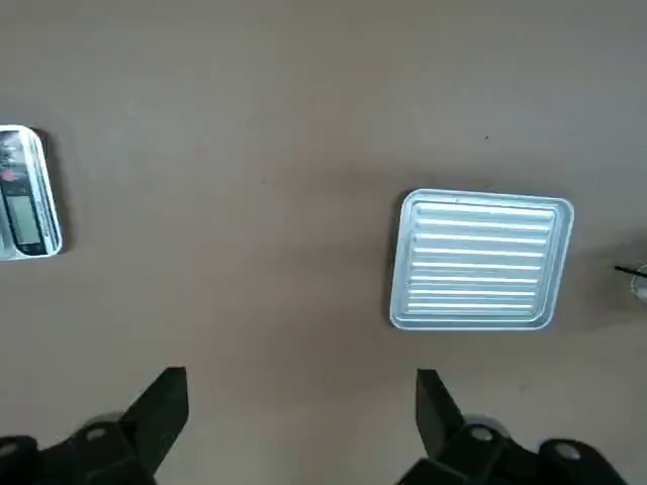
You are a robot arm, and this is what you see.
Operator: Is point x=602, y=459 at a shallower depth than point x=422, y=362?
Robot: Yes
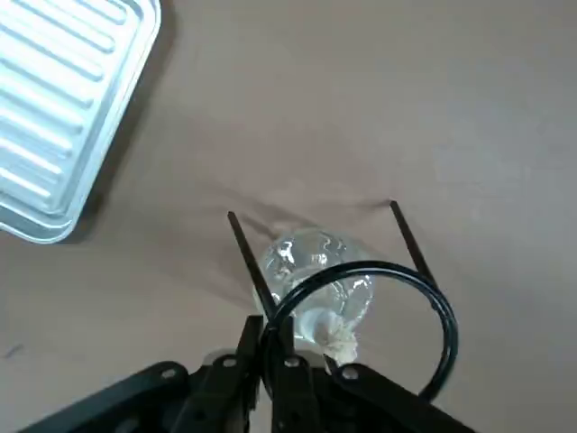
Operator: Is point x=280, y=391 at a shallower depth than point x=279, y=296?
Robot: Yes
